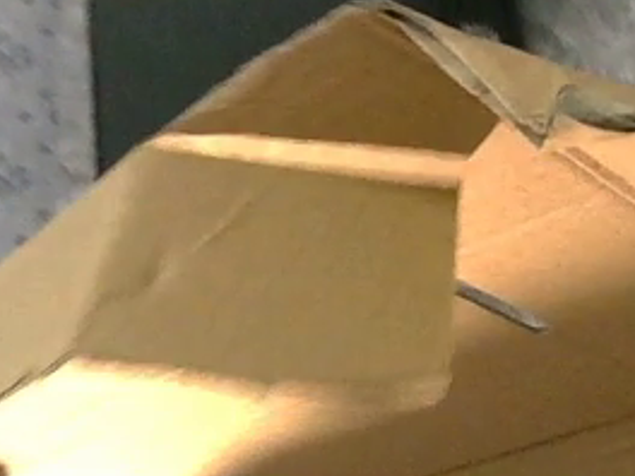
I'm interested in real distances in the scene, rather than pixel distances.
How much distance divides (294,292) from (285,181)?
15mm

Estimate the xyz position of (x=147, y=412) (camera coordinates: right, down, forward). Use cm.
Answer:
(-4.1, 4.2, 22.8)

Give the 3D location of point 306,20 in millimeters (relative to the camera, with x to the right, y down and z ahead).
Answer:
(-5, -97, 416)

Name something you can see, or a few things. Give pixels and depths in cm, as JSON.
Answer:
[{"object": "sheet", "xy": [309, 272], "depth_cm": 12.2}]

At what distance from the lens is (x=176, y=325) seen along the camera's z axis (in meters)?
0.116

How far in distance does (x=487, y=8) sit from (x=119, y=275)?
0.966 ft

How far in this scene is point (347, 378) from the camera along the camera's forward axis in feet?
0.395

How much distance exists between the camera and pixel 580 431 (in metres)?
0.214

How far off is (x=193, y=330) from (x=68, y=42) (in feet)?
2.475

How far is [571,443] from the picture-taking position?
0.216 metres

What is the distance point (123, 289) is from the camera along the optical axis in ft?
0.385

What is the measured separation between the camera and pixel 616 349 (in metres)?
0.179

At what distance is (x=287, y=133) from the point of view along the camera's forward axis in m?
0.122

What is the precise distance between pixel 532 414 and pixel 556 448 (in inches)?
0.63

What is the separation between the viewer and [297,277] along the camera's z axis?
122 millimetres
